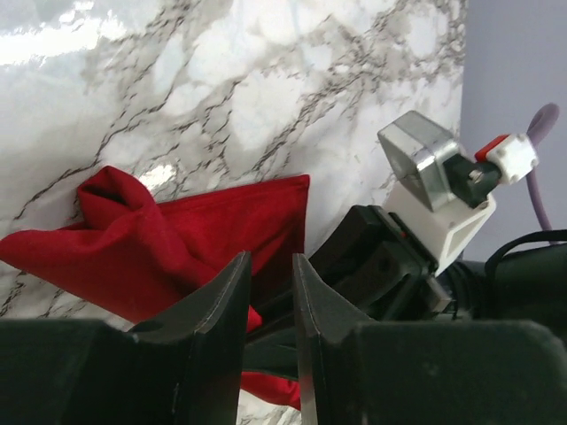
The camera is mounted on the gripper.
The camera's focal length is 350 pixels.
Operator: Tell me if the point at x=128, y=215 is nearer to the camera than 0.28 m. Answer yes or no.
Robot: yes
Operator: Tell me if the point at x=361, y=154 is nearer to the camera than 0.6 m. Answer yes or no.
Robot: yes
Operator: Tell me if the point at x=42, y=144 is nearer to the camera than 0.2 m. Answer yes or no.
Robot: yes
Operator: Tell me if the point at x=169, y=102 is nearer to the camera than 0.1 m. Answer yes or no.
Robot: no
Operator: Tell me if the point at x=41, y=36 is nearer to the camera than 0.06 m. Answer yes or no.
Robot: no
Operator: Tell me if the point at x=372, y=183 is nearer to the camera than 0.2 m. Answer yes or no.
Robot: no
